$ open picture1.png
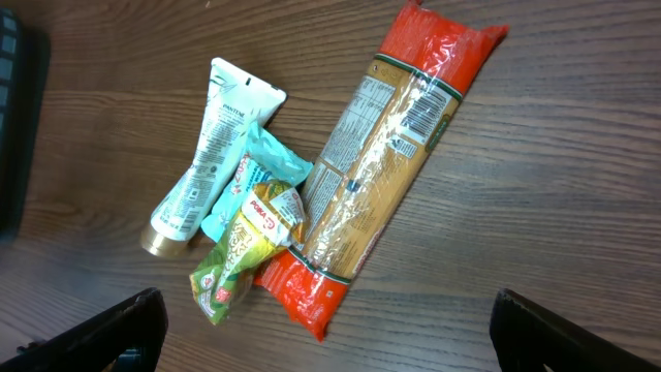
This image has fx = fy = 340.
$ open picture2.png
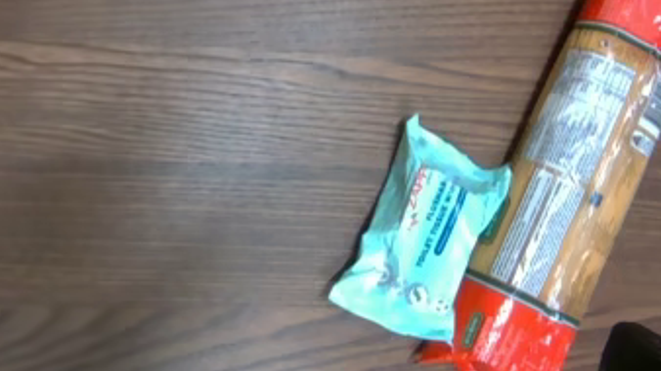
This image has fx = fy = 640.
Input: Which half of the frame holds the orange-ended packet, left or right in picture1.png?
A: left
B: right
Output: B
